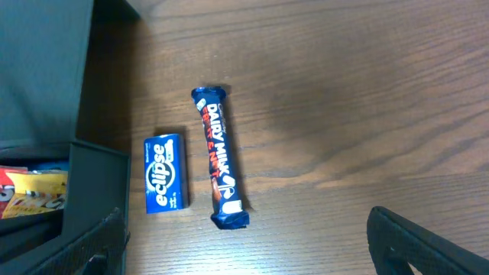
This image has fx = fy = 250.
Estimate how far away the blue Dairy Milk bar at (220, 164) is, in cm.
25.2
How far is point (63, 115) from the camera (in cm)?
21.6
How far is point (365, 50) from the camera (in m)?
0.266
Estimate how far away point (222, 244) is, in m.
0.247
